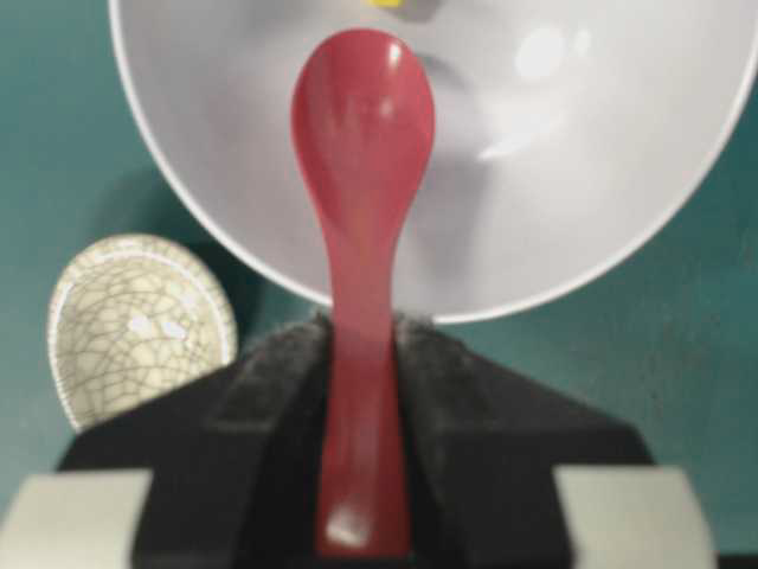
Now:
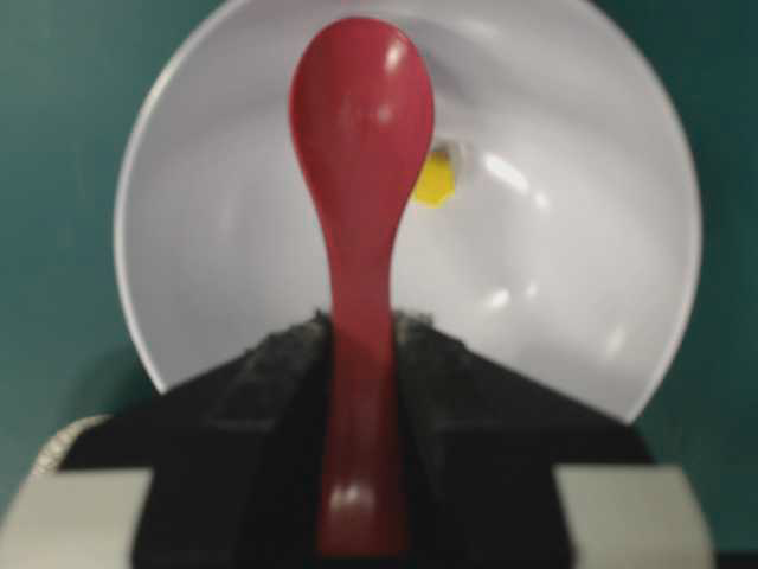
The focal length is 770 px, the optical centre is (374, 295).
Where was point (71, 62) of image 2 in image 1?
out of view
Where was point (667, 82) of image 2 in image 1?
out of view
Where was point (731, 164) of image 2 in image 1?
out of view
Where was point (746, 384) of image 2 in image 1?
out of view
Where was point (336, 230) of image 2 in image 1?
moved
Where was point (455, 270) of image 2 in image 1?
[490, 58]
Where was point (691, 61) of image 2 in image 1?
out of view
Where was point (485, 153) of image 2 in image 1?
out of view
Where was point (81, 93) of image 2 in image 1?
out of view
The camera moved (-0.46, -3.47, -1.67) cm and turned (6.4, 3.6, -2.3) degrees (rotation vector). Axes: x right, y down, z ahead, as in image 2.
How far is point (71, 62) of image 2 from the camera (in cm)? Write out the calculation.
Match in image 1: out of view, so can't triangulate
Depth ≈ 25.6 cm
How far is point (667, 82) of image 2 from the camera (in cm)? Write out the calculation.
Match in image 1: out of view, so can't triangulate
Depth ≈ 25.1 cm
